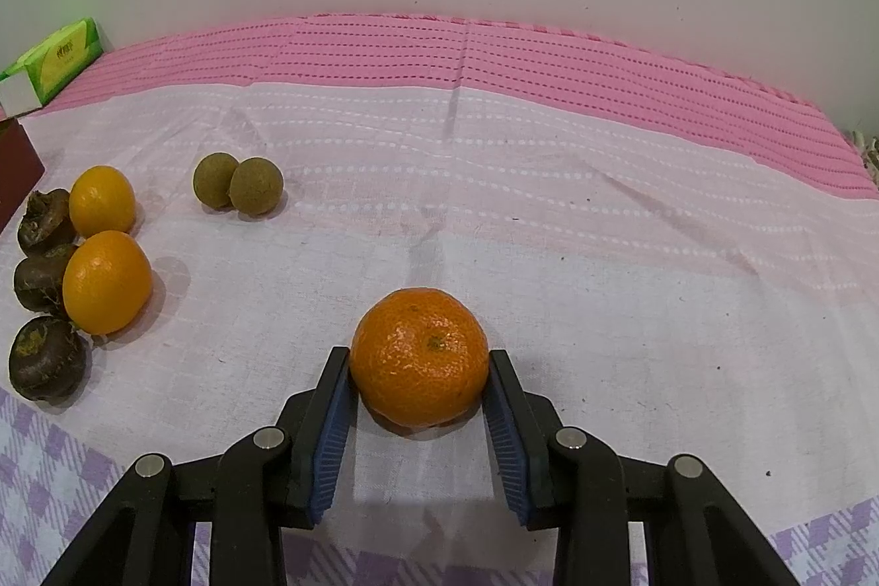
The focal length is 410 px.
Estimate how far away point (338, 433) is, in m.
0.092
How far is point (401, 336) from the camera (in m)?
0.103
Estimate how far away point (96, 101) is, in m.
0.268
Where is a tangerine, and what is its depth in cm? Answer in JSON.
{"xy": [419, 363], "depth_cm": 10.0}
